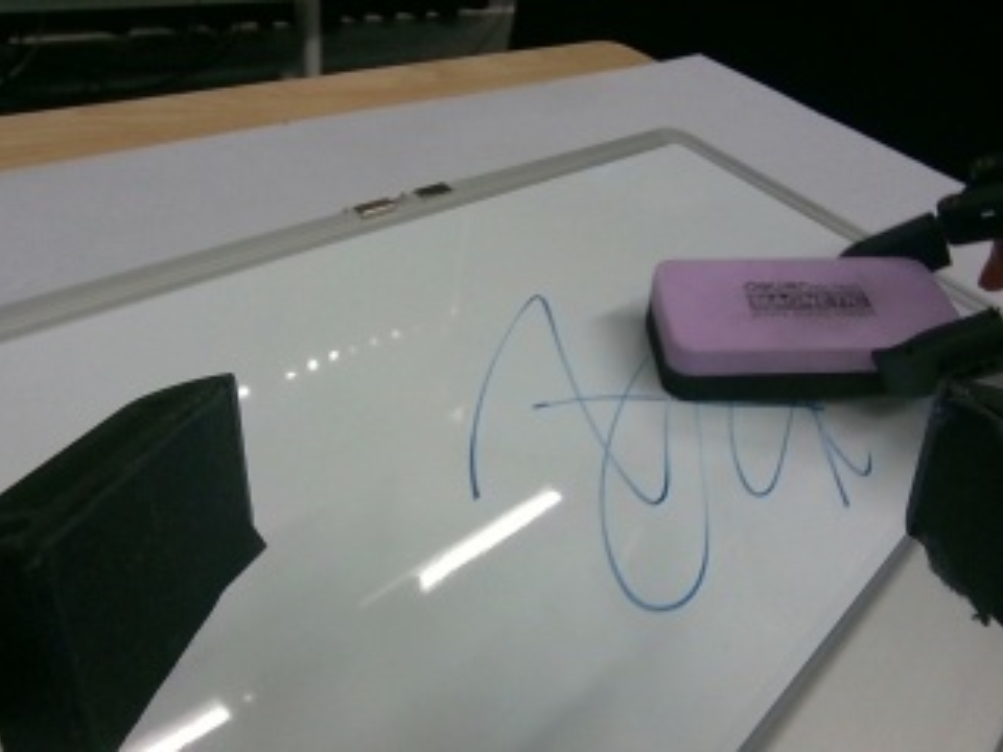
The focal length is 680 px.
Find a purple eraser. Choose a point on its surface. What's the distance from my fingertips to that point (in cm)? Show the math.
Where the fingertips would meet: at (572, 421), depth: about 11.4 cm
Purple eraser: at (797, 321), depth: about 24.6 cm
Forward = object depth - fingertip depth = 24.6 - 11.4 = 13.2 cm
Right of the fingertips: about 9.3 cm
Down from the fingertips: about -2.8 cm
Straight-line distance = sqrt(forward^2 + right^2 + down^2) = sqrt(13.2^2 + 9.3^2 + (-2.8)^2) = 16.4 cm
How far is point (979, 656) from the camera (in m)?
0.197
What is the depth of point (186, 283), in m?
0.254
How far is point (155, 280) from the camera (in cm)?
25.1
